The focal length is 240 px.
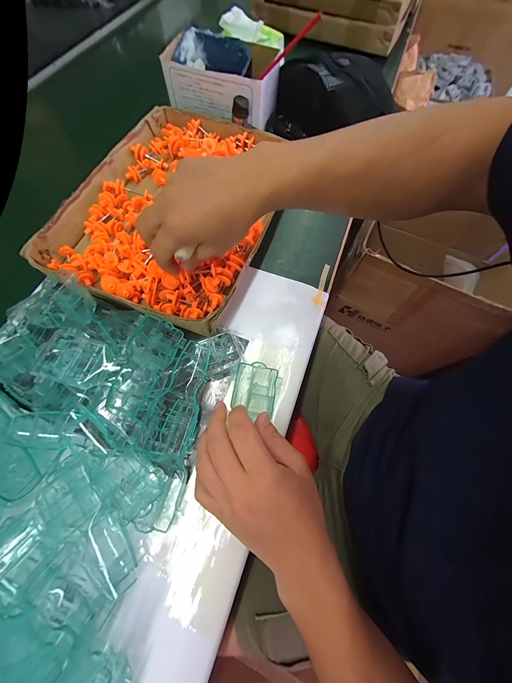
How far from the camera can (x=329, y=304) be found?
84.6 centimetres

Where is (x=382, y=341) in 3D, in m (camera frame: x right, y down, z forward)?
(0.445, -0.001, 0.831)

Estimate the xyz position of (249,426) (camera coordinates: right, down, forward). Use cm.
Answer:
(-0.6, 7.4, 20.6)

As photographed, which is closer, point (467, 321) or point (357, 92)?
point (357, 92)

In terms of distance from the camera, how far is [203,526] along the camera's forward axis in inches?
9.88

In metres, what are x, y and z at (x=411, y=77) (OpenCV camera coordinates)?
(0.534, -0.906, 0.812)

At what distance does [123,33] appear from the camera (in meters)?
0.76

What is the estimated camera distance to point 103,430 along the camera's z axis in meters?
0.24

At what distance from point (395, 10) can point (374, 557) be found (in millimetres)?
1023

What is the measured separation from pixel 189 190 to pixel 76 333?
18.6cm

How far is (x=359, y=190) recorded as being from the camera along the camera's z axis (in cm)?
22.0

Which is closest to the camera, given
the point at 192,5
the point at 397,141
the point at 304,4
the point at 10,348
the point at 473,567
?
the point at 397,141

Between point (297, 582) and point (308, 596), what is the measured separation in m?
0.01

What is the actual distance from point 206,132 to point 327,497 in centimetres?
64.7

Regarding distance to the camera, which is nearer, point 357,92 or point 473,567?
point 473,567

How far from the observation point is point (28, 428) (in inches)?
9.42

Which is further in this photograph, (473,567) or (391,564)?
(391,564)

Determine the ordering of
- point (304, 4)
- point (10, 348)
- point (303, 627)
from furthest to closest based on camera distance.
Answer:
point (304, 4), point (10, 348), point (303, 627)

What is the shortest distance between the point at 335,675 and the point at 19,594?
0.821 ft

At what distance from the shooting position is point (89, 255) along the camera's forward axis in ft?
1.04

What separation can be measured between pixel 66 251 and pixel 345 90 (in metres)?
0.52

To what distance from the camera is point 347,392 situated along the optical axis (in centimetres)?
43.3

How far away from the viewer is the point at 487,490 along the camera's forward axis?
0.827 feet
